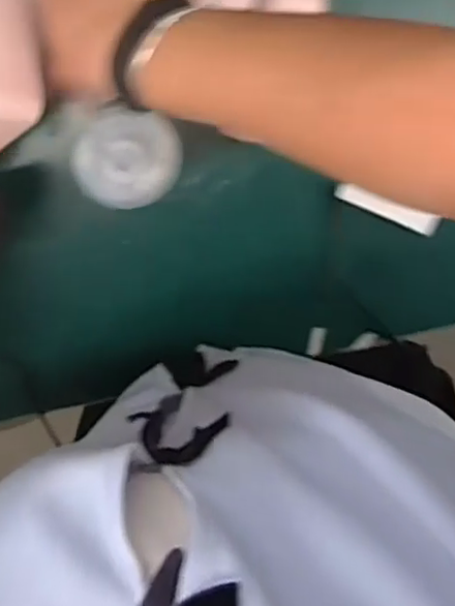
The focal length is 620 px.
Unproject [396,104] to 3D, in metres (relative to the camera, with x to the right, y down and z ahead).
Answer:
(0.069, -0.083, 0.261)

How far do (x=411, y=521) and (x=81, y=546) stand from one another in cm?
12.6

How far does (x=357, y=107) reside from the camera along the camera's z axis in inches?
10.65

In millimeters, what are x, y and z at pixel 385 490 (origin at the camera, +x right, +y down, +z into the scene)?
(56, 66, 274)

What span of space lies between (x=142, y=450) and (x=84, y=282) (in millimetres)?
326

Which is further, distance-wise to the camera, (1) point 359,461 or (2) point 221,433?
(2) point 221,433

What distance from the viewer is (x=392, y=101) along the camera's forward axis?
261 mm

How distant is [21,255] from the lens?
59.0cm

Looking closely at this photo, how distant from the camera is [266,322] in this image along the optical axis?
2.102 ft

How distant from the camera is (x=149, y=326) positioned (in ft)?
2.064

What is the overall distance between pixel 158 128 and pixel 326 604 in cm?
29.4

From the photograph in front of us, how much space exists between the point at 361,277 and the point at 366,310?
3.2cm

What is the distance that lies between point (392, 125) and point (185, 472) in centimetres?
17.8

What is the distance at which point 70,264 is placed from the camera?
597 millimetres

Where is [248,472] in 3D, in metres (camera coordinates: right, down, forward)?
(0.006, 0.069, 0.301)

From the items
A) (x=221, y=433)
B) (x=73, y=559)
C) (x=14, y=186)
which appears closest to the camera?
(x=73, y=559)

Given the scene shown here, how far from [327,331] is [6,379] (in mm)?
320

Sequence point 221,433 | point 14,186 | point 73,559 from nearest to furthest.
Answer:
point 73,559, point 221,433, point 14,186

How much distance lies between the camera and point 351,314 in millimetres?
641

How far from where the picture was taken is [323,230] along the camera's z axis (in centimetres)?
60.7

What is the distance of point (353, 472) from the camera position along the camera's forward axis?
28.7 cm

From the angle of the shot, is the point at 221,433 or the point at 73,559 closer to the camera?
the point at 73,559
